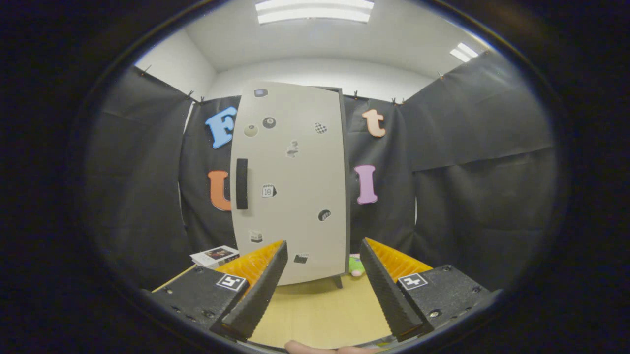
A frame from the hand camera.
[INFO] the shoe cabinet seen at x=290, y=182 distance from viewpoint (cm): 39.4
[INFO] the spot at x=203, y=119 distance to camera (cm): 97.0
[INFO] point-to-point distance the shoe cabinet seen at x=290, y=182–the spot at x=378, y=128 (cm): 95.3
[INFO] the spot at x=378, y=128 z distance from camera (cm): 106.2
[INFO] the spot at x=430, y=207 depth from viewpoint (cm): 91.2
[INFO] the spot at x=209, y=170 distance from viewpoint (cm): 97.8
